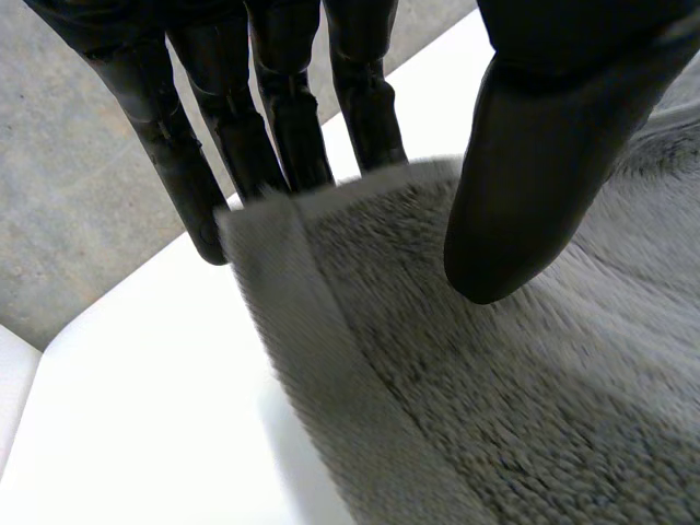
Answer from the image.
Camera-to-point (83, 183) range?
Depth: 19.8 inches.
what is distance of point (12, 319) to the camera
Depth: 20.1 inches.
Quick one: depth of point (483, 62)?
19.4 inches from the camera.
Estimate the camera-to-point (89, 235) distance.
20.5 inches or so.
